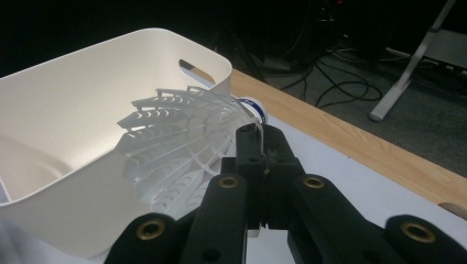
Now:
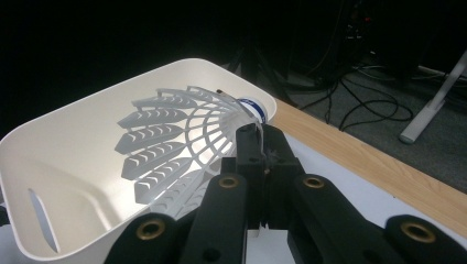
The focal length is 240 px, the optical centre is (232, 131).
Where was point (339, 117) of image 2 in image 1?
[314, 98]
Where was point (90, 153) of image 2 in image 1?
[51, 124]
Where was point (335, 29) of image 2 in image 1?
[307, 10]
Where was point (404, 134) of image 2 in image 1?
[373, 113]
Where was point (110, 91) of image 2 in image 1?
[67, 59]
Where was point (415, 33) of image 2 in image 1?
[383, 15]
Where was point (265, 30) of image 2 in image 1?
[240, 12]
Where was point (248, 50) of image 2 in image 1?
[223, 33]
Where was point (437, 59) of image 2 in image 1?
[404, 42]
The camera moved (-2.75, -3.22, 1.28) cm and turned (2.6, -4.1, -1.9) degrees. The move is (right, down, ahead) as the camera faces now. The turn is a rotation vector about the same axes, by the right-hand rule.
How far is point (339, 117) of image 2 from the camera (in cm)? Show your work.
In image 1: (314, 98)
Lens distortion: small
With the camera's turn undone = (314, 98) rotated by (-2.6, 4.1, 1.9) degrees = (334, 111)
Disparity in y = 111 − 117 = -6 px, too small to triangulate
Estimated depth ≈ 143.6 cm
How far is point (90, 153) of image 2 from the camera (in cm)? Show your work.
In image 1: (51, 124)
Lens distortion: small
With the camera's turn undone = (51, 124) rotated by (-2.6, 4.1, 1.9) degrees = (77, 130)
Disparity in y = 130 − 153 = -23 px
Pixels from centre = 130 − 131 = -1 px
Depth = (focal length × move down − pixels from centre × move ahead) ÷ disparity = (240 × (-3.22) − (-1) × 1.28) ÷ (-23) = (-772.8 − (-1.28)) ÷ (-23) = -771.52 ÷ (-23) = 33.5 cm
